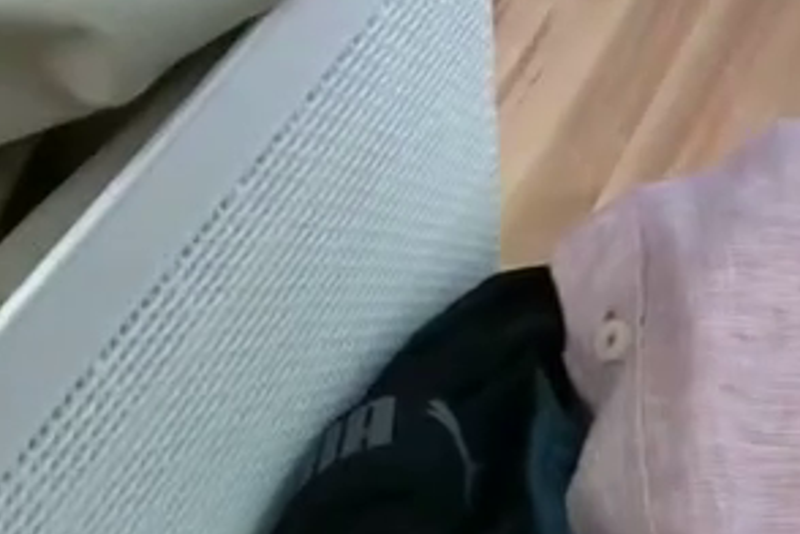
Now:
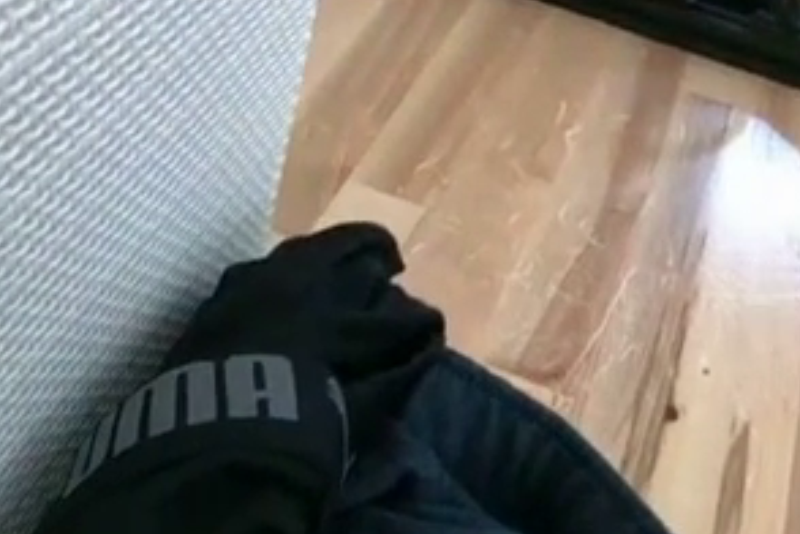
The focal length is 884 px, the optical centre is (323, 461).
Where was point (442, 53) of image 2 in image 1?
[694, 35]
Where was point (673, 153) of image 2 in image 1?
out of view
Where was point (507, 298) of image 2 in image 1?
hidden
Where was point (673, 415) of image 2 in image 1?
out of view
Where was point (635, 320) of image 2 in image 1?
out of view
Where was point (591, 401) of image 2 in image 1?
out of view
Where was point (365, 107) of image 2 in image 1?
[614, 118]
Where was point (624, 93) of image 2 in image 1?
out of view
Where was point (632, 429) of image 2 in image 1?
out of view
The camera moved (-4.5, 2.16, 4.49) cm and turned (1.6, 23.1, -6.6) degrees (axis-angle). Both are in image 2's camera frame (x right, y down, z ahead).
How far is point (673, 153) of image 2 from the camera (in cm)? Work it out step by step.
Match in image 1: out of view, so can't triangulate
Estimated depth ≈ 47.4 cm
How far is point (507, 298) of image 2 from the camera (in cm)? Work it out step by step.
Match in image 1: hidden, so can't triangulate
Estimated depth ≈ 38.7 cm
